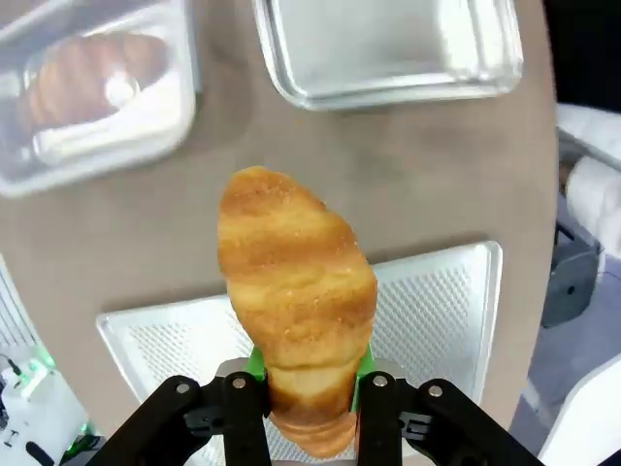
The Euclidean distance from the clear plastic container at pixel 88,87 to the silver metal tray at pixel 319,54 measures 0.179 metres.
